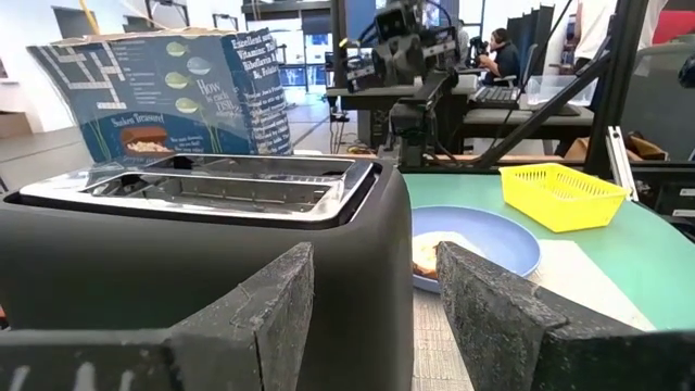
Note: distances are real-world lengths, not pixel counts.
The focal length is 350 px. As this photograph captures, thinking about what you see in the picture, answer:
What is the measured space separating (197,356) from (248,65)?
243 mm

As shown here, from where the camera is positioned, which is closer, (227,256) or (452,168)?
(227,256)

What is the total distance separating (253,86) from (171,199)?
10.2cm

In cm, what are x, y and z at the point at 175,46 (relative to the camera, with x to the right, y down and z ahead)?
(-12.7, -11.1, 25.4)

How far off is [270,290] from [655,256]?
0.527 m

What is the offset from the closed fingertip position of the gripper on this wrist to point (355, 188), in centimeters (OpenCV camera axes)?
(-0.7, -2.5, 7.3)

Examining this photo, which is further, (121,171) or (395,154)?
(395,154)

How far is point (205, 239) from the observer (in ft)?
0.493

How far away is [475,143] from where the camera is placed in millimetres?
1052

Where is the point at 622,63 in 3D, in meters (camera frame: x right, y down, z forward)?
(0.489, -0.243, 0.624)

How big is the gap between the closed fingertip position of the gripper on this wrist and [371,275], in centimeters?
3.6

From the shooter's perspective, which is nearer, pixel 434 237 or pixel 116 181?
pixel 116 181

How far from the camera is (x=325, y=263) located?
13.9cm

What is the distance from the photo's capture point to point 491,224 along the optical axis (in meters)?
0.477

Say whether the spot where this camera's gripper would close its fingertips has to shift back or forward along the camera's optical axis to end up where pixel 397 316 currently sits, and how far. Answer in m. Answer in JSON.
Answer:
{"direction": "forward", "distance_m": 0.059}

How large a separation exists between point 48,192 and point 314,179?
15.1 cm

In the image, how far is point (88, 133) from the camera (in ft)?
1.109

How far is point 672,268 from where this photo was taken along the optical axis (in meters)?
0.401

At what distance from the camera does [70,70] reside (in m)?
0.300

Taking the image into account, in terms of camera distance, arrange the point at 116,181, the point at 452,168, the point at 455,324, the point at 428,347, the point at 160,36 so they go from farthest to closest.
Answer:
the point at 452,168 → the point at 428,347 → the point at 160,36 → the point at 116,181 → the point at 455,324

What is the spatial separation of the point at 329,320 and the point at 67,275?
13.3cm

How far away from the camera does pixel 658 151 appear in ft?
3.742

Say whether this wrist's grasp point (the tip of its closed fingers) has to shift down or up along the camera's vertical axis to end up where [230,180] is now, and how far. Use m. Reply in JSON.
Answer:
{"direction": "up", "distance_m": 0.030}

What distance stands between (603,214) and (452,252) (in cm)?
51.5

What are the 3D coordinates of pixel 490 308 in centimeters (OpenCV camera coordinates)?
(3.0, 2.4, 7.6)

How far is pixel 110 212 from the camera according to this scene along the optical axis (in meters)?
0.177

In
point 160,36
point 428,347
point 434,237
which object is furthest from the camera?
point 434,237
